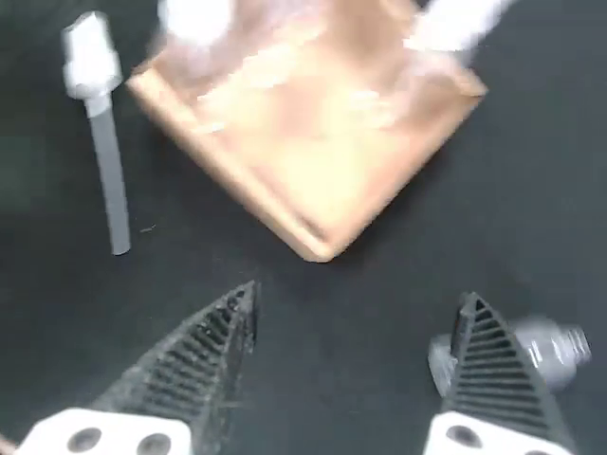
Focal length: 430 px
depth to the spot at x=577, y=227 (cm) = 34.3
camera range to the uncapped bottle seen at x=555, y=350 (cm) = 32.2
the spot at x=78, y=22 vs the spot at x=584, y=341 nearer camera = spot at x=78, y=22
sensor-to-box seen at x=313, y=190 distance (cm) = 30.6
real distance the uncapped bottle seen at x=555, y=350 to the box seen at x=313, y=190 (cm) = 21.7
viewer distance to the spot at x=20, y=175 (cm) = 27.2
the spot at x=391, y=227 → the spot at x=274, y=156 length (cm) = 9.9
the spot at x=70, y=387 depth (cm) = 27.3
